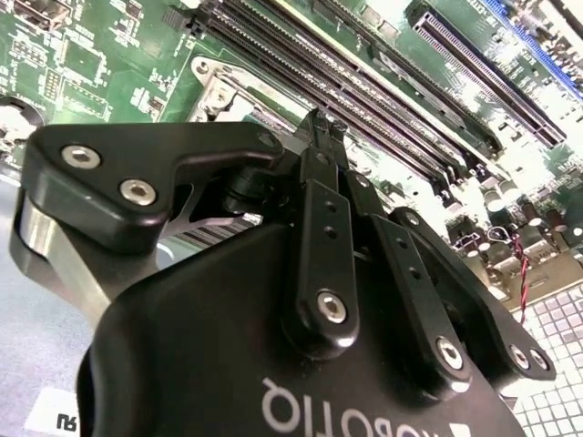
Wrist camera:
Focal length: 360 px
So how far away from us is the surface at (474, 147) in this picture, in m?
0.154m

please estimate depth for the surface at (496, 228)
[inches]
7.6in

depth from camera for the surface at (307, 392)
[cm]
6.2cm

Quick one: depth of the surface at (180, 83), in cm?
16.2cm

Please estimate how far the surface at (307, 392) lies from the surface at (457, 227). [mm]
179mm

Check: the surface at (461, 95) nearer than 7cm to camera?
no

